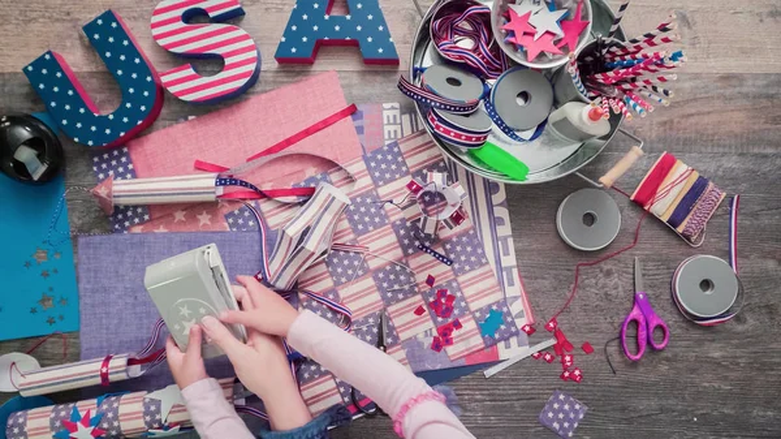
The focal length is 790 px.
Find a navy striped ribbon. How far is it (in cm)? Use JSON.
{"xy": [436, 99], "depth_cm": 103.7}
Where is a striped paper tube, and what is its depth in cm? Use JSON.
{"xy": [156, 190], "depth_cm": 107.7}
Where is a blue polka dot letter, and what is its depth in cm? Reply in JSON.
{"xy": [81, 103], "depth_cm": 109.3}
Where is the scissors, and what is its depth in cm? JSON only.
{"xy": [643, 321], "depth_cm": 112.6}
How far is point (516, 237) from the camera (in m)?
1.132
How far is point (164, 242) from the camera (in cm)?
110.6
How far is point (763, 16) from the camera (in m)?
1.152
